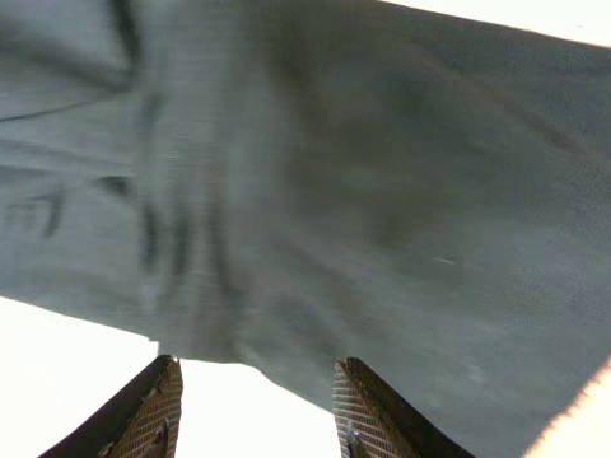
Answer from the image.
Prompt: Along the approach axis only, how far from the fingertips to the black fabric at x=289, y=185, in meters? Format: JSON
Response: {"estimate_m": 0.092}

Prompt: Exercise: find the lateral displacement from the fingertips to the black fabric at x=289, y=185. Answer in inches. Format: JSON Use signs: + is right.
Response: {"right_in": 0.5}

